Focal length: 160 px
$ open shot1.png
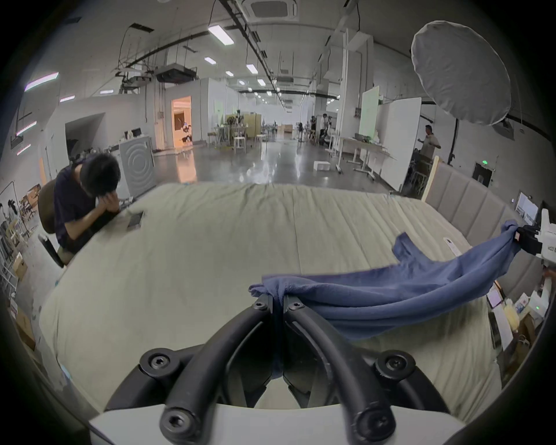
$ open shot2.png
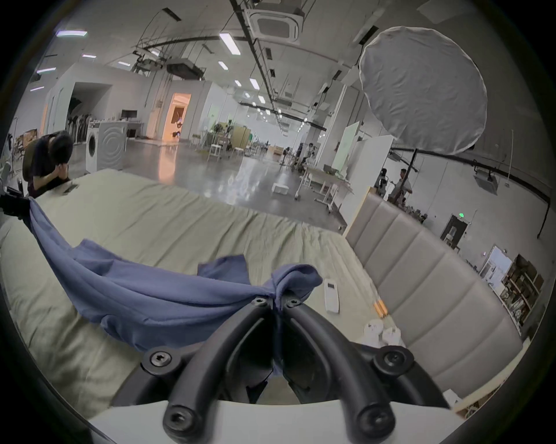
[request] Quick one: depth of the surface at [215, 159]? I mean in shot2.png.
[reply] I'd estimate 4.44 m.
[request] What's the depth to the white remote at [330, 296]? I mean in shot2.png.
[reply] Looks like 0.51 m.
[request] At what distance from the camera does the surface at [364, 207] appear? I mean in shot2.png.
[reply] Approximately 0.92 m.
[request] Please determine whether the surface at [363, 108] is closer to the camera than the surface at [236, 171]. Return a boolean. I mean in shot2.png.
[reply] False
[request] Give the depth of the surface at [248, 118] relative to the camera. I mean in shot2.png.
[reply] The surface at [248, 118] sits about 6.14 m away.
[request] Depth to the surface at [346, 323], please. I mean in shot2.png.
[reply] Roughly 0.42 m.
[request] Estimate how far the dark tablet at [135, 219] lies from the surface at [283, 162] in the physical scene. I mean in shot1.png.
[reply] Just about 3.38 m.
